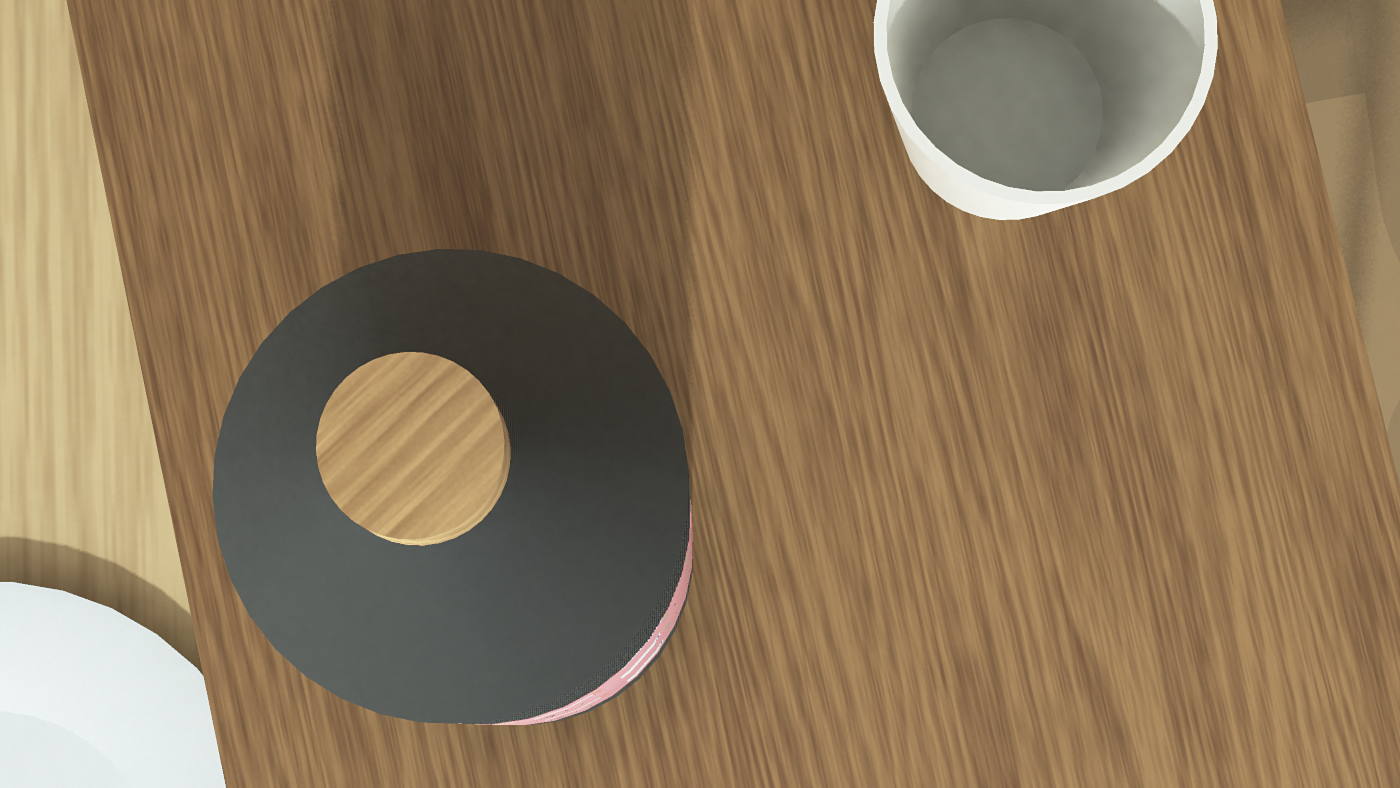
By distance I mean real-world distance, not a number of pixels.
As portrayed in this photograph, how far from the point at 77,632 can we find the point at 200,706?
1.91 inches

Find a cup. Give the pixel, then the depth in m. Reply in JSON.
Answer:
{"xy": [1041, 94], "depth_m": 0.806}

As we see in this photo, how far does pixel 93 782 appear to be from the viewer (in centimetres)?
103.2

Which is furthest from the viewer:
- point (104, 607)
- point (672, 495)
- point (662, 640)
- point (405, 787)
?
point (104, 607)

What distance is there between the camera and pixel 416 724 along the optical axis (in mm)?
793

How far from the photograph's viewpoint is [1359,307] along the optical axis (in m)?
1.054

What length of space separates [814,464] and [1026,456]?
0.181 ft

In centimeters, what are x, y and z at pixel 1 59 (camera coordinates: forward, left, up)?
(106.3, 24.2, 11.6)

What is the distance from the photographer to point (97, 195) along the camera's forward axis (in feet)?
3.469

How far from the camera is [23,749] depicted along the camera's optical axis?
1.033 m

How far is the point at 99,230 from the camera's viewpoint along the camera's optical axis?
105.6 centimetres

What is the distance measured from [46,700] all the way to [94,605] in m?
0.037

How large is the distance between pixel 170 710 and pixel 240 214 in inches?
10.73

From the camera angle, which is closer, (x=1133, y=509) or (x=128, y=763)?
(x=1133, y=509)

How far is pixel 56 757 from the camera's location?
1033mm

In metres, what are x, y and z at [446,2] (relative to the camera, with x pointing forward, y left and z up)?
(0.813, 0.067, 0.104)

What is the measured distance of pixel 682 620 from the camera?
2.611ft

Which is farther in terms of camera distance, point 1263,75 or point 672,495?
point 1263,75
